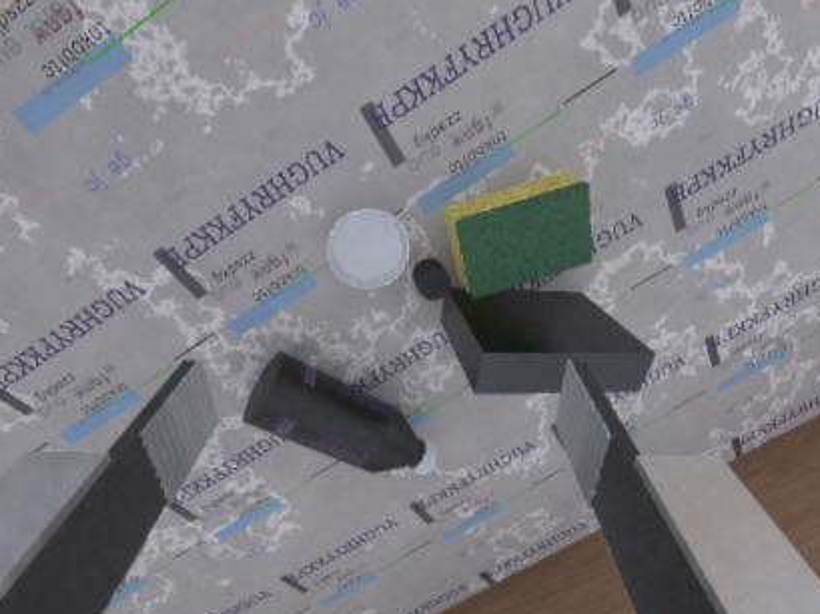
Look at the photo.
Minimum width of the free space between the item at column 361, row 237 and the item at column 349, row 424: 7.3 cm
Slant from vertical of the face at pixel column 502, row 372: 90°
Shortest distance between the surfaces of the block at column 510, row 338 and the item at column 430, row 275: 0.7 cm
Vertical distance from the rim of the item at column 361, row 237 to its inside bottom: 0.9 cm
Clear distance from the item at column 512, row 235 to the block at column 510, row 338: 0.8 cm
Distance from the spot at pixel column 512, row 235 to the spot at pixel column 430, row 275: 6.6 cm
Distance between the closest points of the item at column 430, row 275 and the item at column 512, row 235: 1.0 cm
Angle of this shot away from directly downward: 28°
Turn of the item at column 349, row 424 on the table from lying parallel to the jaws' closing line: 38°
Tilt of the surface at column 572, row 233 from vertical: 90°
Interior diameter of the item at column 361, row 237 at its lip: 5.9 cm
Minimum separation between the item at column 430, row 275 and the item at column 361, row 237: 1.0 cm
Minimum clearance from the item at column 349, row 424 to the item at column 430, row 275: 9.8 cm
